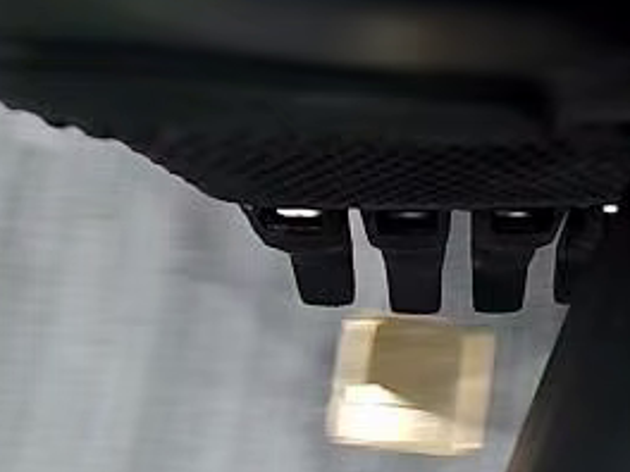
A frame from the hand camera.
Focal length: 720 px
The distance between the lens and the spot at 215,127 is 75 millimetres.
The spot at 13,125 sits 716 millimetres from the camera.
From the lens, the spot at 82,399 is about 637 millimetres away.
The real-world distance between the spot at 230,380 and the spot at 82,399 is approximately 121 millimetres.
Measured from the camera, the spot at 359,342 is 631 millimetres away.
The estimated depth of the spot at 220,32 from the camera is 58 millimetres.
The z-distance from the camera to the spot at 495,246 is 133 millimetres.
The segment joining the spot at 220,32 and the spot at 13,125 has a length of 706 millimetres.
